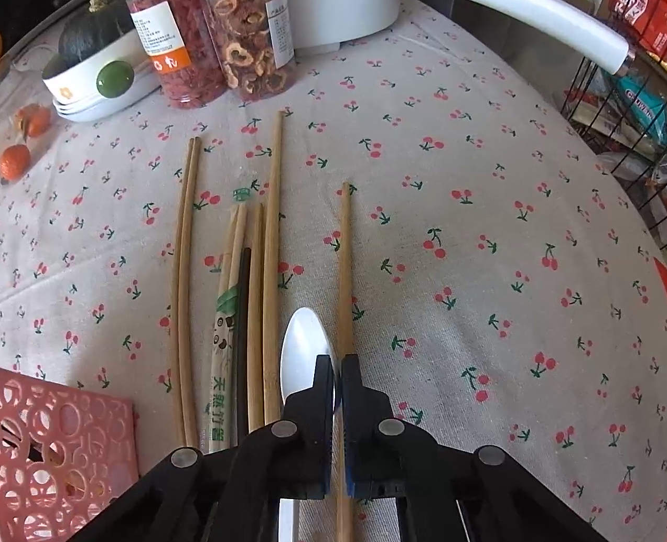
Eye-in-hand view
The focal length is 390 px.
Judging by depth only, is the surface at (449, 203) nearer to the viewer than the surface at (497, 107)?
yes

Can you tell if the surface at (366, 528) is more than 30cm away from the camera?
no

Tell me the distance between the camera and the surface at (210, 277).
approximately 16.6cm

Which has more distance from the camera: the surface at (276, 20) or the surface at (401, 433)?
the surface at (276, 20)

